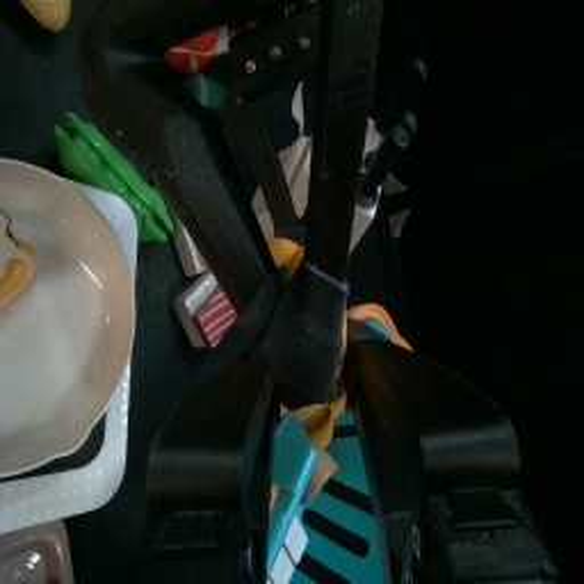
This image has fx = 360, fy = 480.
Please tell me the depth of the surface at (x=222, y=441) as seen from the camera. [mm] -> around 73 millimeters
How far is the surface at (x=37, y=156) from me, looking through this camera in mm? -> around 244 millimeters
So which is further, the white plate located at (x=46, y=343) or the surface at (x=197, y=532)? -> the white plate located at (x=46, y=343)
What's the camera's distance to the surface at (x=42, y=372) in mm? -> around 202 millimeters
